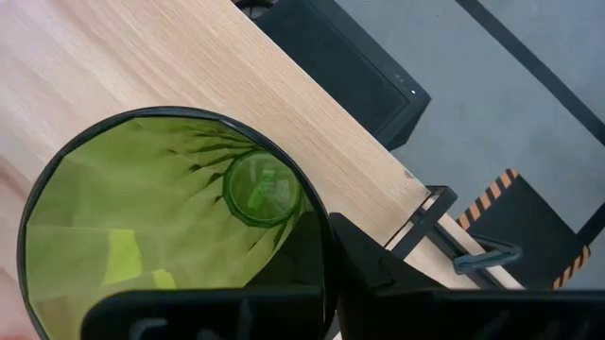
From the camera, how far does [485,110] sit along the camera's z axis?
131.5 cm

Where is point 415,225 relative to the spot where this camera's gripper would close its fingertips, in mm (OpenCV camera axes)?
(75, 21, 119)

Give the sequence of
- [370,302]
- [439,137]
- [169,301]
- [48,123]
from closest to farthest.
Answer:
[169,301]
[370,302]
[48,123]
[439,137]

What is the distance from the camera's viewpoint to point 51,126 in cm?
24.5

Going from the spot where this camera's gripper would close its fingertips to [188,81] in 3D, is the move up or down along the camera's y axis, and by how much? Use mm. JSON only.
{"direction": "up", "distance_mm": 93}

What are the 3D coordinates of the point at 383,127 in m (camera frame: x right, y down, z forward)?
(0.196, -0.106, 0.728)

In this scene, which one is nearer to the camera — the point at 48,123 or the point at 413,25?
the point at 48,123

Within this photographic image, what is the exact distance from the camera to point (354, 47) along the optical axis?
0.739 meters

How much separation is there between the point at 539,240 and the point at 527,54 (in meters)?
0.810

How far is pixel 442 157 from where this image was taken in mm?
1287

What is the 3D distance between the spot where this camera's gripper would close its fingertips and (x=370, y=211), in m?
0.153

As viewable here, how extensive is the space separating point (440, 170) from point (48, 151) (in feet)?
4.285

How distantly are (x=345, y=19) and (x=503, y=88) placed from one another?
3.182ft

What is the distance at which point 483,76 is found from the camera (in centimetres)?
132.7

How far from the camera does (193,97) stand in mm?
254

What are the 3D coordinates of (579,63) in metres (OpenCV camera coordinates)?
(1.234, -0.479, 1.352)

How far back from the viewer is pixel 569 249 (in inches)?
50.70

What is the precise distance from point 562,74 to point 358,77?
120.5 cm

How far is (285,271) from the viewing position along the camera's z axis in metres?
0.065

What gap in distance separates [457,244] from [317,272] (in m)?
0.396

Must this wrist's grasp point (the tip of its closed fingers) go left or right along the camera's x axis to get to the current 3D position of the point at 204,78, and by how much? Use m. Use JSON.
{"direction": "left", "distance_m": 0.090}

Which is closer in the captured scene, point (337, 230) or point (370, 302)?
point (370, 302)

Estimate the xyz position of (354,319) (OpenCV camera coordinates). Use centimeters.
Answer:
(1.3, 3.5, 7.3)

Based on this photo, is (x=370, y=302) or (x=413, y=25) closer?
(x=370, y=302)

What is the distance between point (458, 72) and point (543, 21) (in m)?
0.469

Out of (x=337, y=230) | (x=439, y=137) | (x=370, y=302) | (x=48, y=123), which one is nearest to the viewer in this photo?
(x=370, y=302)

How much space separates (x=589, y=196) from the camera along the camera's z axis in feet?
4.294
